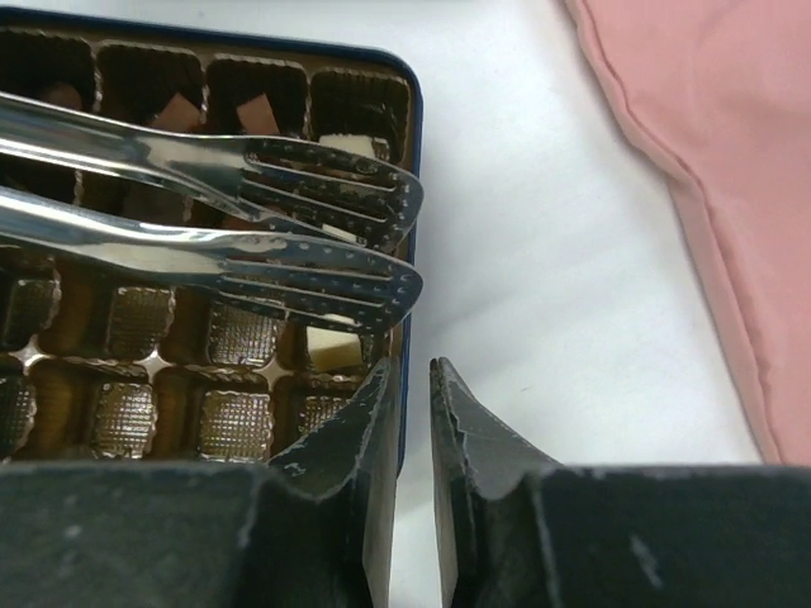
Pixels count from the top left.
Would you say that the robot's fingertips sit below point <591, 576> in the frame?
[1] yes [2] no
2
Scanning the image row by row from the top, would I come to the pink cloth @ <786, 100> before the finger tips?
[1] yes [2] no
1
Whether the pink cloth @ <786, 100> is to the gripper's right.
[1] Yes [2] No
1
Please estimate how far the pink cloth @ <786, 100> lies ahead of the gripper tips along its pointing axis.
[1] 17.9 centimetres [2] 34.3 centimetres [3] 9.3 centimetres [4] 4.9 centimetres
1
